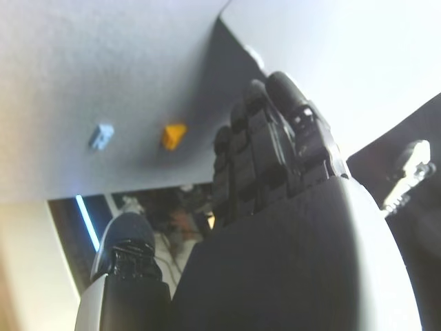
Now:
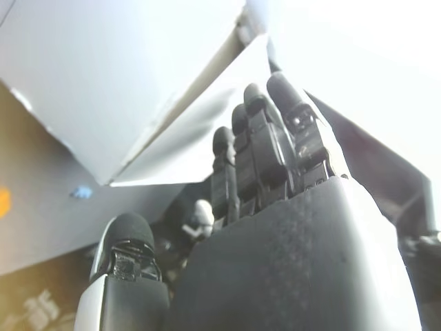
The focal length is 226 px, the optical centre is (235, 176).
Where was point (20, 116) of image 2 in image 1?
[219, 66]
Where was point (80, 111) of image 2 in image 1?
[317, 76]
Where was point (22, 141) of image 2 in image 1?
[210, 88]
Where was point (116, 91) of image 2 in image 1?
[361, 63]
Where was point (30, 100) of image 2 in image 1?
[265, 58]
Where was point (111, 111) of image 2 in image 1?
[351, 81]
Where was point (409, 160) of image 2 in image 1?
out of view
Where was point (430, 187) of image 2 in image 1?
out of view
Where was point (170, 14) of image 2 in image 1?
out of view
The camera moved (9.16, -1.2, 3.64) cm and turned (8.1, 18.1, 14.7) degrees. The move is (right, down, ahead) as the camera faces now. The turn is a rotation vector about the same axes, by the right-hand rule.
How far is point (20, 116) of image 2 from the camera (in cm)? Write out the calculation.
In image 1: (219, 66)
Lens distortion: too large to triangulate
Estimated depth ~ 23.6 cm
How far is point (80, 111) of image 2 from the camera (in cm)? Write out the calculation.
In image 1: (317, 76)
Lens distortion: small
With the camera's turn undone = (317, 76) rotated by (-8.1, -18.1, -14.7) degrees = (220, 108)
Disparity in x = 220 - 80 = 140 px
Pixels from centre = 220 - 235 = -15 px
Depth = (focal length * move right - pixels from centre * move ahead) / disparity = (226 * 9.16 - (-15) * 3.64) / 140 = (2070.16 - (-54.6)) / 140 = 2124.76 / 140 = 15.2 cm
